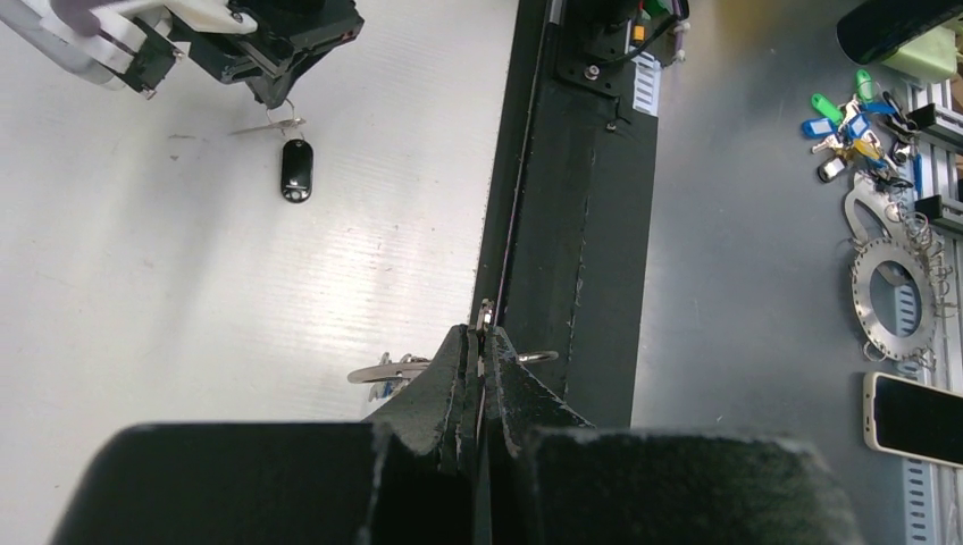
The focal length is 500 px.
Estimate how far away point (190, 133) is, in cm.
35.2
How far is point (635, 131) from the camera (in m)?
0.48
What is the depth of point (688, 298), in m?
0.46
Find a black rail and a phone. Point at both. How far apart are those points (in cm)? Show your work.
Black rail: pixel (579, 227), depth ≈ 43.8 cm
Phone: pixel (914, 419), depth ≈ 50.5 cm
Offset in the image plane ≈ 40.9 cm
Depth offset = 50.5 - 43.8 = 6.7 cm
Distance = sqrt(offset in the image plane^2 + depth offset^2) = sqrt(40.9^2 + 6.7^2) = 41.4 cm
